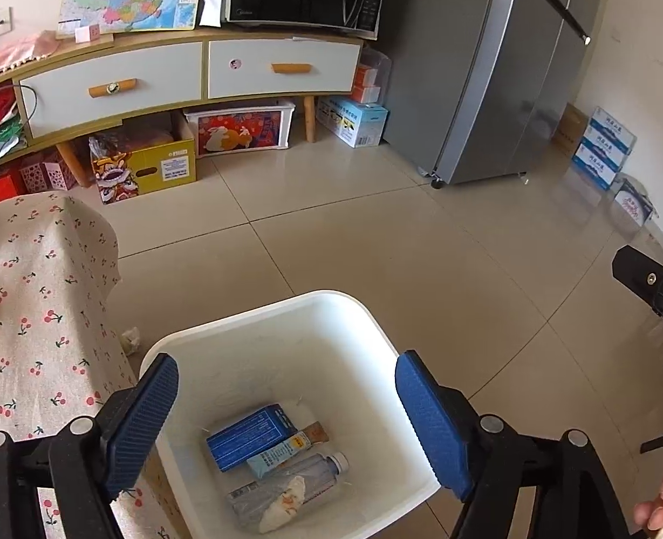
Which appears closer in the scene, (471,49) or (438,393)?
(438,393)

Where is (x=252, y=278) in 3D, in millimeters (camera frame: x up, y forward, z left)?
(-19, 660, 160)

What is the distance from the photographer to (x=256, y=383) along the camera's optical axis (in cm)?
40.1

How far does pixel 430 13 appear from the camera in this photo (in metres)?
0.775

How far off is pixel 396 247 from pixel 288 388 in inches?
18.95

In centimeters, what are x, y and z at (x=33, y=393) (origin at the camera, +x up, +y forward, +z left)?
(-8.9, 14.9, 20.4)

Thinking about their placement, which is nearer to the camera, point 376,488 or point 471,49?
point 376,488

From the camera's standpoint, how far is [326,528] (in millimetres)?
316

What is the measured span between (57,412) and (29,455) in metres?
0.158

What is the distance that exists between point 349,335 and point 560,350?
70.4 centimetres

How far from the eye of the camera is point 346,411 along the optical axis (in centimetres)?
39.8

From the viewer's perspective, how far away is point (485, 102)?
809 millimetres

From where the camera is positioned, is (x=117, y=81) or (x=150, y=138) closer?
(x=117, y=81)

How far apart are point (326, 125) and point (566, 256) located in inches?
41.03

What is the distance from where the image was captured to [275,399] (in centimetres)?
47.2

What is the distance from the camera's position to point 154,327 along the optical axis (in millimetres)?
531

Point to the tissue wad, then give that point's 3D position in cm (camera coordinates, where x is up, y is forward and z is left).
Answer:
(283,503), at (-29.1, 33.7, 5.0)

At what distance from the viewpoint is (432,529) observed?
1.302 feet
